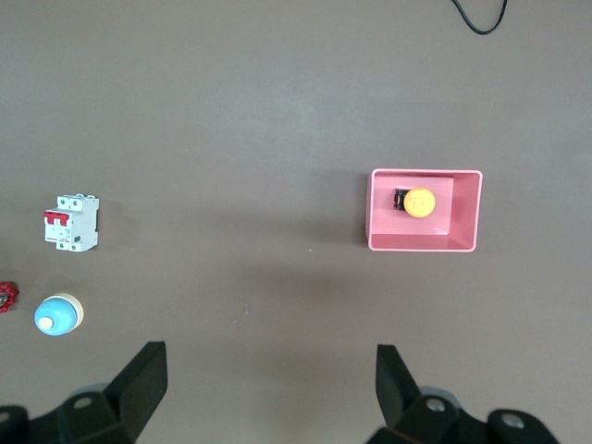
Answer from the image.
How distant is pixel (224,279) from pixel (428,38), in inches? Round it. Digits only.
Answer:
18
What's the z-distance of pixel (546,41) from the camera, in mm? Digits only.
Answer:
498
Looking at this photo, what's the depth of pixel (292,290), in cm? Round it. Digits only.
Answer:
56
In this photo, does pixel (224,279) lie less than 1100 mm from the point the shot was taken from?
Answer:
yes
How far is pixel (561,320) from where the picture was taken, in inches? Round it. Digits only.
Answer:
22
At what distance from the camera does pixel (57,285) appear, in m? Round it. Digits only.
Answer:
0.57
